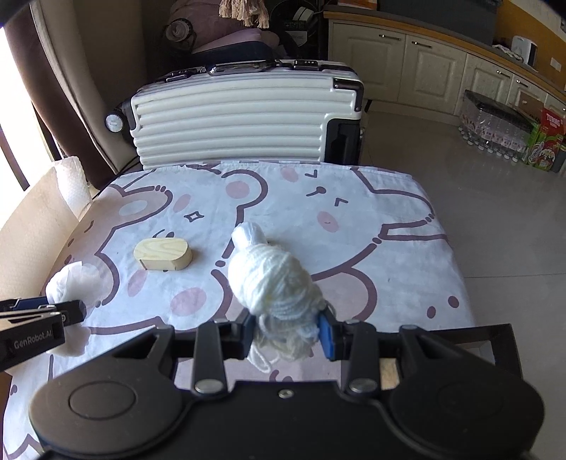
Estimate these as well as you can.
* **measured distance the spot at pixel (216, 369) to the spot at pixel (312, 443) (cm):** 3.4
* **distance from the spot at pixel (242, 417) to the spot at pixel (260, 452) (cm):** 1.1
* **depth reading for the spot at pixel (259, 397) (cm):** 5.4
* **farther-by the spot at pixel (228, 297) vs the spot at pixel (242, 417) (cm):** 23.7
* **sensor-to-spot at pixel (260, 452) distance (cm):** 3.8
* **the spot at pixel (312, 443) camera depth (cm):** 4.0
* **depth at the spot at pixel (216, 369) (cm):** 6.4
